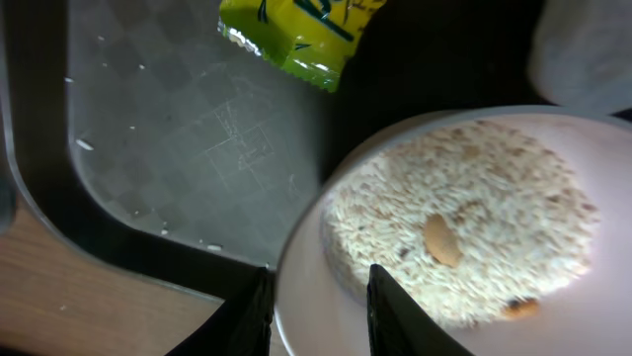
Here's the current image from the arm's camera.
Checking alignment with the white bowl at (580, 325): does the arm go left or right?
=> Right.
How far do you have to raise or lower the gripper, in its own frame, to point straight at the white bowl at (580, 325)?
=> Down by 3.0 cm.
